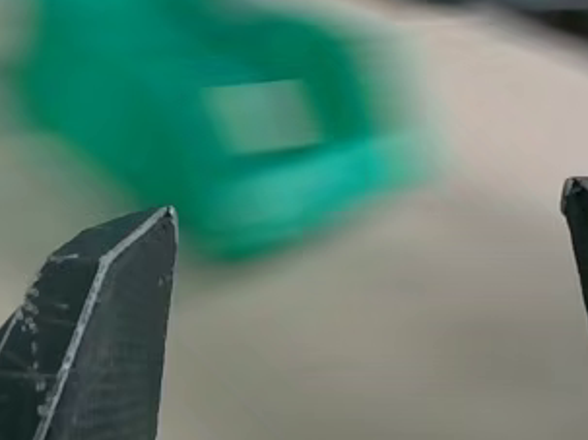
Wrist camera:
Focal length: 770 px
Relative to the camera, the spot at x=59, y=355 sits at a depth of seven centimetres.
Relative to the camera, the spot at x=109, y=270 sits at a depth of eight centimetres.
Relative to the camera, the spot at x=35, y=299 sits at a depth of seven centimetres.
